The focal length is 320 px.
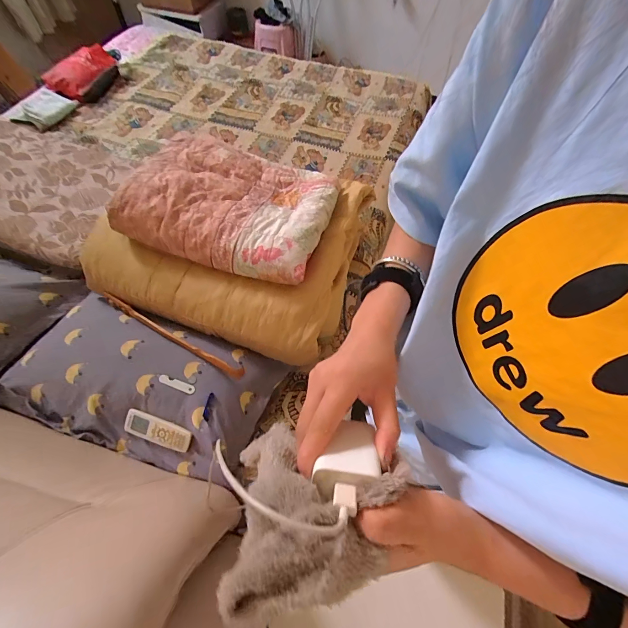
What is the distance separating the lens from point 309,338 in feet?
2.622

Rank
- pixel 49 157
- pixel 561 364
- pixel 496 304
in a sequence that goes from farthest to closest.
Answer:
1. pixel 49 157
2. pixel 496 304
3. pixel 561 364

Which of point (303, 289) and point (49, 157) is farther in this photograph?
point (49, 157)

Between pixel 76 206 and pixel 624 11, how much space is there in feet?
4.311

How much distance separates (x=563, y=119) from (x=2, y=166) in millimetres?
1587

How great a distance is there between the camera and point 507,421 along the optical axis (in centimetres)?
25.7

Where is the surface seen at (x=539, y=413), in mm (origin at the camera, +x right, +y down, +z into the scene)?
(155, 68, 220)

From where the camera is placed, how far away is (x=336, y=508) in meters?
0.190

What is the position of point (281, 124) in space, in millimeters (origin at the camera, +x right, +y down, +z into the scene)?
(-162, -940, 1589)

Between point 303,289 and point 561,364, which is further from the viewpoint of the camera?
point 303,289

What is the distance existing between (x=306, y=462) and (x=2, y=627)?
299mm

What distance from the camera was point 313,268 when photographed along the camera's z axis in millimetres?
829

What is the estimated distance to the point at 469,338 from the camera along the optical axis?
0.265m

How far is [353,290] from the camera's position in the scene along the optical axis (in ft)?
3.490

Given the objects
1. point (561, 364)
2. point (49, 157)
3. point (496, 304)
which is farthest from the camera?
point (49, 157)

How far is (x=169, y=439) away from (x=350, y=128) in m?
1.531

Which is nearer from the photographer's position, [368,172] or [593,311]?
[593,311]

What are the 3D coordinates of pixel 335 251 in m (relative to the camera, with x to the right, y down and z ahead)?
(0.058, -0.166, 0.853)

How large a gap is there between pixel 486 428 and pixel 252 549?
216 mm

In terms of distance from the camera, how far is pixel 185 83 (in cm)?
176.4

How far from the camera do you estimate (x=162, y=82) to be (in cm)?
172.5

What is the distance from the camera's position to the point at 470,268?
250 millimetres

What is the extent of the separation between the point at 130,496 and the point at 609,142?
2.142ft
